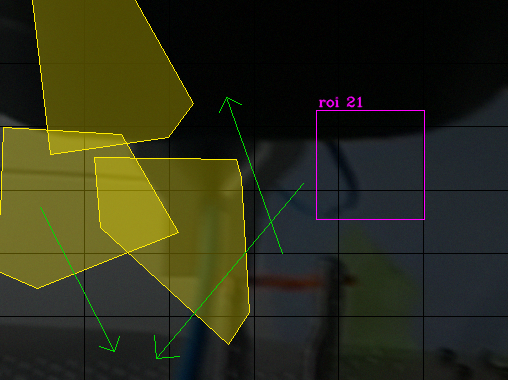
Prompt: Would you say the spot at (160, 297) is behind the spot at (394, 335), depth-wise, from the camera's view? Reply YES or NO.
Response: YES

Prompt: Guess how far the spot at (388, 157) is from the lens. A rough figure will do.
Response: 108 centimetres

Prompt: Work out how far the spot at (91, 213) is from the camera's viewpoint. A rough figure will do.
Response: 109 centimetres

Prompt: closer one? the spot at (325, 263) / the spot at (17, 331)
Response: the spot at (325, 263)

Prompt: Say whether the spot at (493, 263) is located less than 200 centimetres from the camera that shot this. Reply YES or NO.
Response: YES

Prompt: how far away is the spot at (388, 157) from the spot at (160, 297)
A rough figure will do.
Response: 31 centimetres

